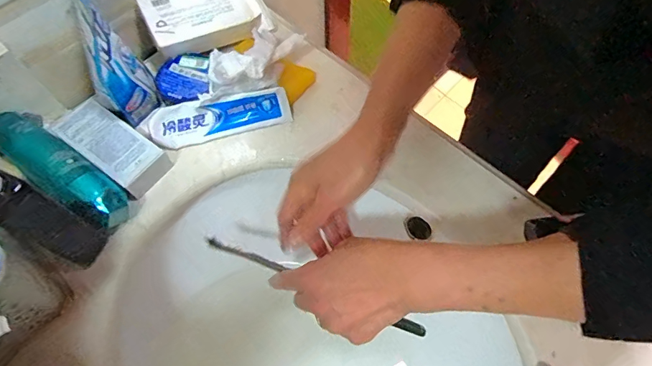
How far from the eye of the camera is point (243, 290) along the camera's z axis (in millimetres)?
528

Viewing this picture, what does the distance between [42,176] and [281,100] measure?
236mm

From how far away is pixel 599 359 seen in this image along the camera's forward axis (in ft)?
1.20

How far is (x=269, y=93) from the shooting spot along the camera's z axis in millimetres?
454

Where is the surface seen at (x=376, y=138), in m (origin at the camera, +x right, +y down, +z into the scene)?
(0.042, -0.038, 0.345)

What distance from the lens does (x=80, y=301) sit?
15.55 inches

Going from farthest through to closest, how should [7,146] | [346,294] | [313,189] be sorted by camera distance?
[7,146] > [313,189] > [346,294]

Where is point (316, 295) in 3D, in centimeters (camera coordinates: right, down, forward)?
(-0.8, 9.3, 34.4)

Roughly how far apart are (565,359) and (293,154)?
33.2cm

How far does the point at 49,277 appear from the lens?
383 millimetres

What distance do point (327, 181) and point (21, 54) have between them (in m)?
0.34

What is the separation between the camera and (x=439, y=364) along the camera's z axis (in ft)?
1.57

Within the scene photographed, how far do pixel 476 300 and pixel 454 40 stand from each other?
0.22 metres

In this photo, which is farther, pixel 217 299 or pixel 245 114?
pixel 217 299

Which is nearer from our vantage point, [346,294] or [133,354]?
[346,294]

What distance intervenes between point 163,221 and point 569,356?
0.41 meters

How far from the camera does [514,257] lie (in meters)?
0.28

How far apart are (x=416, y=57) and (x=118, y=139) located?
0.996 feet

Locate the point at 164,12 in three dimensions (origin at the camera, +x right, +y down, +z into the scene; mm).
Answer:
(-179, -190, 468)

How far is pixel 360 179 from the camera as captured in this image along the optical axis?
34.8 centimetres

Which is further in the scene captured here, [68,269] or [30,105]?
[30,105]

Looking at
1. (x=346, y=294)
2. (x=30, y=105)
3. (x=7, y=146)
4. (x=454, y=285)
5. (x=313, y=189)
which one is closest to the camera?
(x=454, y=285)

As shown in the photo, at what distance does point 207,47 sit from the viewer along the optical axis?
1.621 ft
